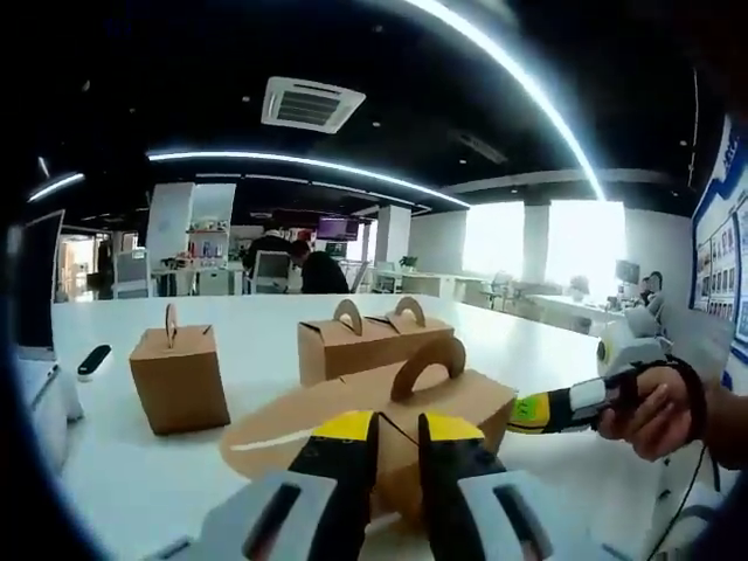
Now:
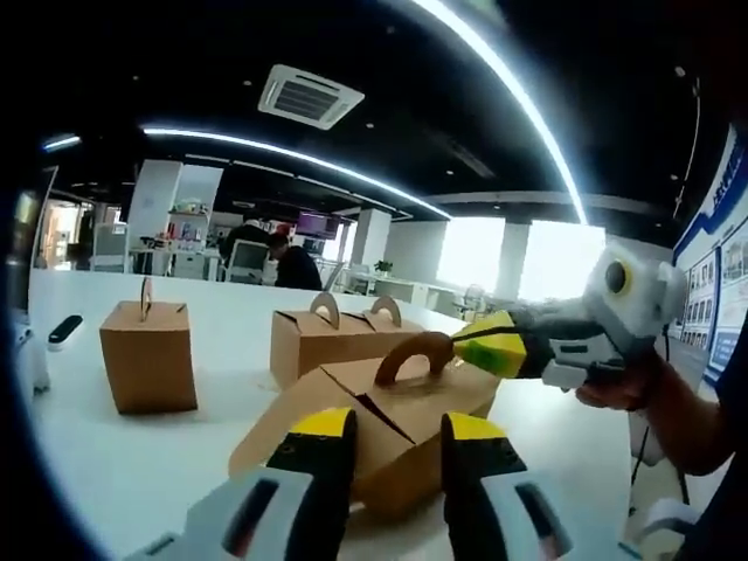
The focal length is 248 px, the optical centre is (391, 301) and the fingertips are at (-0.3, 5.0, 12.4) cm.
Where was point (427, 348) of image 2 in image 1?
[442, 357]
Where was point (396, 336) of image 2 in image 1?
[419, 337]
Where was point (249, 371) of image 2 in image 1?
[280, 382]
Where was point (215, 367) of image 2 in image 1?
[246, 382]
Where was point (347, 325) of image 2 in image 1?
[370, 330]
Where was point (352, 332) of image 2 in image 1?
[375, 337]
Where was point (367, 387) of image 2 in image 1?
[387, 395]
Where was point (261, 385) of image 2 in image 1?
[291, 395]
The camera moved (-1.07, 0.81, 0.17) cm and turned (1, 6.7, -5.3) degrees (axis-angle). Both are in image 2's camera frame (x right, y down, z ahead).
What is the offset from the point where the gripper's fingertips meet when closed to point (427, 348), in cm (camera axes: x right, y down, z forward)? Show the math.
Same point in image 1: (442, 357)
Lens distortion: too large to triangulate
Estimated depth ≈ 15.6 cm
Right of the camera = (x - centre x) * depth / focal length = (427 - 391) * 15.6 / 248 = 2.3 cm
Down from the camera = (y - centre y) * depth / focal length = (348 - 301) * 15.6 / 248 = 3.0 cm
Offset = (right, down, depth) - fingertips = (2.3, 3.0, 15.6) - (-0.3, 5.0, 12.4) = (2.6, -2.0, 3.2) cm
Is that point where the fingertips would close? no
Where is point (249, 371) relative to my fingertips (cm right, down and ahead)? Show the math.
Same point in image 1: (280, 382)
Lens distortion: too large to triangulate
Estimated depth ≈ 27.8 cm
Right of the camera ≈ -18.8 cm
Down from the camera ≈ 9.2 cm
Offset = (right, down, depth) - fingertips = (-18.8, 9.2, 27.8) - (-0.3, 5.0, 12.4) = (-18.5, 4.2, 15.4) cm
Is that point where the fingertips would close? no
